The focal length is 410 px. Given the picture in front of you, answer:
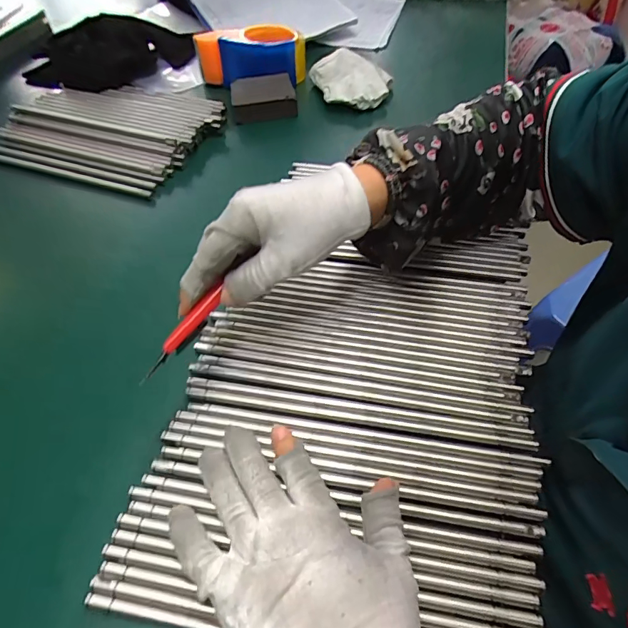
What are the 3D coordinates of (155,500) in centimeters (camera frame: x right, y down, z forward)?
(-10.1, 11.8, 26.0)

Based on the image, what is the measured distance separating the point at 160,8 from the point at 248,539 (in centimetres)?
87.0

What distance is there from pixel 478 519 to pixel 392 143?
23.9 cm

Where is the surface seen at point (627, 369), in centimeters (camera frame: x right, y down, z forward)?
(16.0, 2.8, 20.9)

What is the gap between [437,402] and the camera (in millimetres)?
291

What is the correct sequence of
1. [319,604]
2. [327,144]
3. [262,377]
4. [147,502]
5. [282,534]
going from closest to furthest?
[319,604], [282,534], [147,502], [262,377], [327,144]

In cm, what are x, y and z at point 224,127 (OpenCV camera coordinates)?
(-11.3, -23.6, 51.9)

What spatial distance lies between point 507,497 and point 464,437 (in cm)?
4.2

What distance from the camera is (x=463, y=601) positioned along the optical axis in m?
0.223

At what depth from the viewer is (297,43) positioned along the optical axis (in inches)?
21.68

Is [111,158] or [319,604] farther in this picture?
[111,158]

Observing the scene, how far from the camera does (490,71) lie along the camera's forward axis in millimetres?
620

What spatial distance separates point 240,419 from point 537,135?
288mm

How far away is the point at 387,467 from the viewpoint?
26.7 cm

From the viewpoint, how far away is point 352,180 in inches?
9.89

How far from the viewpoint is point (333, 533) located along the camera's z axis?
0.735 ft

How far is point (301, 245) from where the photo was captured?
244 mm

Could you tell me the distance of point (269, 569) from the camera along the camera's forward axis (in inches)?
8.35

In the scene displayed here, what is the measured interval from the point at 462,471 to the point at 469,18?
78.2 cm

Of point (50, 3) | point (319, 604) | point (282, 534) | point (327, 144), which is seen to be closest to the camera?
point (319, 604)

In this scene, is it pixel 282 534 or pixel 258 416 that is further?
pixel 258 416

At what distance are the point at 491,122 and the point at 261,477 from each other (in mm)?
281

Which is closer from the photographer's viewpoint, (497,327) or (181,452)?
(181,452)
